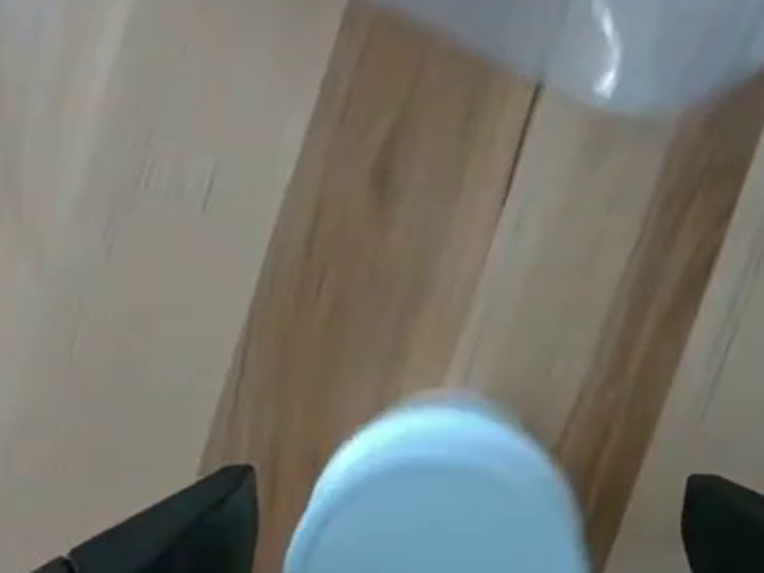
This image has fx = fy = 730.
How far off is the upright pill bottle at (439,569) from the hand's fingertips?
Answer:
1 inch
